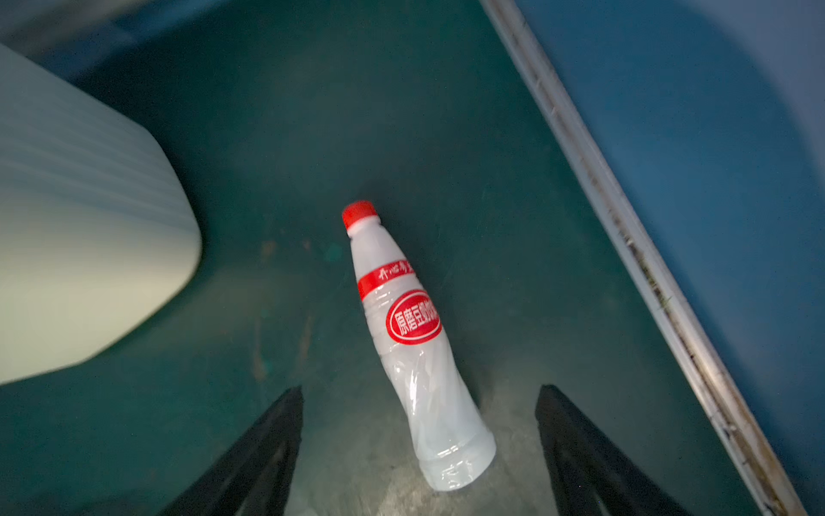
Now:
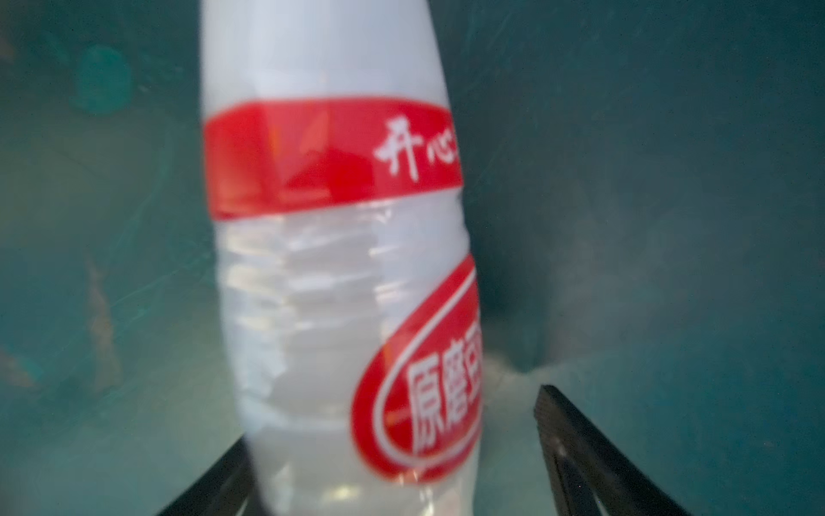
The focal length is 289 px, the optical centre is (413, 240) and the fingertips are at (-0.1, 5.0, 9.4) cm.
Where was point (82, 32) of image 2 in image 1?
[330, 240]
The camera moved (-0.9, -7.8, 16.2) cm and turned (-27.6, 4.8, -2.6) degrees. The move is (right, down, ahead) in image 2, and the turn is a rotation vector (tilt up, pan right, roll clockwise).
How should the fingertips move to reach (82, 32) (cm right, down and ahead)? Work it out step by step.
In image 1: (330, 240)
Lens distortion: small
With the camera's turn undone = (330, 240) rotated by (27.6, -4.8, 2.6) degrees = (293, 81)
Parallax in x = 293 - 82 = 211 px
Pixels from centre = 293 - 413 = -120 px
Depth = (focal length × move right - pixels from centre × move ahead) / parallax = (289 × (-0.9) - (-120) × 16.2) / 211 = (-260.1 - (-1944)) / 211 = 1683.9 / 211 = 8.0 cm
Right of the camera ≈ -9.2 cm
Down from the camera ≈ -5.4 cm
From the fingertips = (right, down, depth) - fingertips = (-9.2, -5.4, 8.0) - (-0.1, 5.0, 9.4) = (-9.1, -10.4, -1.4) cm
Between the fingers? no
